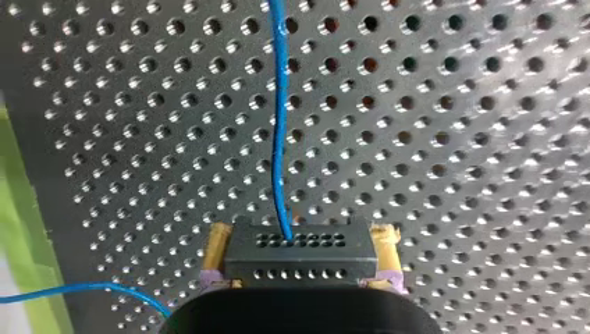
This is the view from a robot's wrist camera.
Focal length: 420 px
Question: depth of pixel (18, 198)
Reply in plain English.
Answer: Close to 29.2 centimeters.

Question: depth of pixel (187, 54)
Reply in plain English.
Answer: Close to 22.7 centimeters.

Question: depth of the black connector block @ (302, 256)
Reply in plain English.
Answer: Close to 12.0 centimeters.

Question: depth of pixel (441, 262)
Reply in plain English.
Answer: Close to 26.9 centimeters.

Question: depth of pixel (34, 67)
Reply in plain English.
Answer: Close to 24.3 centimeters.

